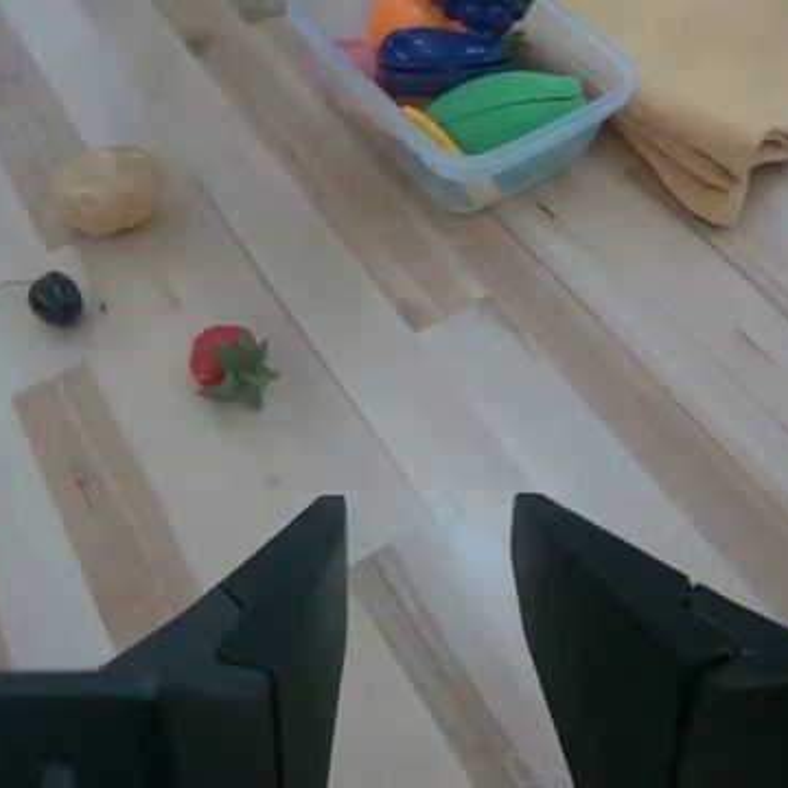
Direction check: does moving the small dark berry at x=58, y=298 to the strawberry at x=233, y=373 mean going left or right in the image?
right
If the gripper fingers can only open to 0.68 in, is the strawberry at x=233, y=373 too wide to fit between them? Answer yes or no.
yes
